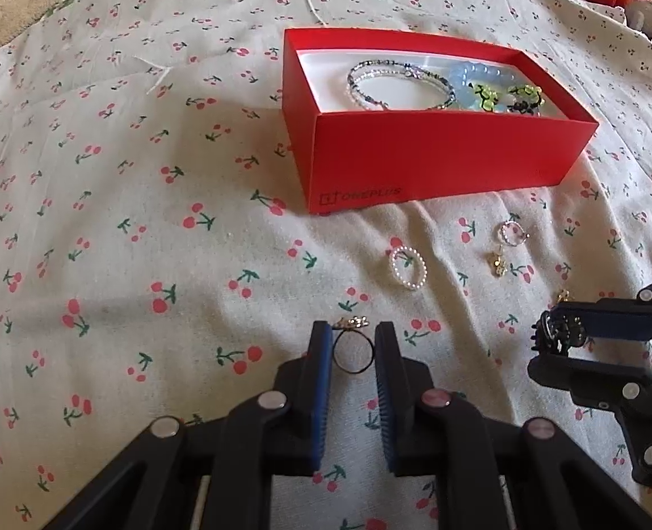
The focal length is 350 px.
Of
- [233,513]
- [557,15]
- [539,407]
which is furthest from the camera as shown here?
[557,15]

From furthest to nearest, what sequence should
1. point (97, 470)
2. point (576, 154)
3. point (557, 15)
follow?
point (557, 15), point (576, 154), point (97, 470)

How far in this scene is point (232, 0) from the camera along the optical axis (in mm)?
268

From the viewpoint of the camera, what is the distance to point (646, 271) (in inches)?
6.62

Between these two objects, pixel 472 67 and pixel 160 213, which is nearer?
pixel 160 213

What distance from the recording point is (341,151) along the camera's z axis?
13.6 cm

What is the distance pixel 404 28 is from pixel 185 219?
0.909ft

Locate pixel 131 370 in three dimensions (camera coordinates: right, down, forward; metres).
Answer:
(-0.080, 0.043, 0.122)

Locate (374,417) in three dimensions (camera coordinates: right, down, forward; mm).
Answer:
(18, 59, 124)

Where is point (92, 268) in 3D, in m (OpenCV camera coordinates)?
(-0.106, 0.003, 0.132)

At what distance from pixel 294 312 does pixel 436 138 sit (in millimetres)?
96

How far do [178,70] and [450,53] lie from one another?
19.2cm

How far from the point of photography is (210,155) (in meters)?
0.169

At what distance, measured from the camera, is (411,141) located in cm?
14.0

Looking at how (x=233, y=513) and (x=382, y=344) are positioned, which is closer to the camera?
(x=233, y=513)

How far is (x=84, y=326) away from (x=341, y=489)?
0.408 feet

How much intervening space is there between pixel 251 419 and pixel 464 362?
99 millimetres

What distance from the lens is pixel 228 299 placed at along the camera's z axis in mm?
138

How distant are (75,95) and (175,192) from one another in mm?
160

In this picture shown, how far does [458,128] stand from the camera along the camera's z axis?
0.451 feet

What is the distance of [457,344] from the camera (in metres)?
0.142

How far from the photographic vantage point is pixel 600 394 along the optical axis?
93 mm

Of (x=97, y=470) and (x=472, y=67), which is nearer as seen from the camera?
(x=97, y=470)
